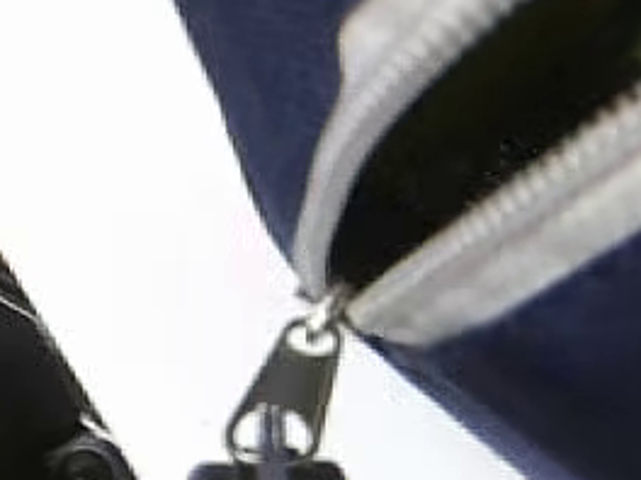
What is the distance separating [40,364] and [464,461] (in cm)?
70.2

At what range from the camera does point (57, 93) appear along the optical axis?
29.4 cm

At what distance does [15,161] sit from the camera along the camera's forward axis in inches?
11.49

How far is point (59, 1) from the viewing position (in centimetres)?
29.7

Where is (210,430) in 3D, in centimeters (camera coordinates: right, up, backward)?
(-2.6, -4.5, -28.1)

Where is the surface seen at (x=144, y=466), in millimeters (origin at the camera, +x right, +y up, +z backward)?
(-42, -54, -280)

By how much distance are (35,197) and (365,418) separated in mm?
97

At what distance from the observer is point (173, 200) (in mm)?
288

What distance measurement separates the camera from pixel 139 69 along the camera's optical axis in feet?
0.960

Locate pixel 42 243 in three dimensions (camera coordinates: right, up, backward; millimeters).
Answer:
(-68, -1, -288)

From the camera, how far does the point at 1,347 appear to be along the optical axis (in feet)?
3.058

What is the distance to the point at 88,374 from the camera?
28.3cm

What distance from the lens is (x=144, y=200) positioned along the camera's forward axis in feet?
0.946

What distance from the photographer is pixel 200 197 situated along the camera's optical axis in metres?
0.287
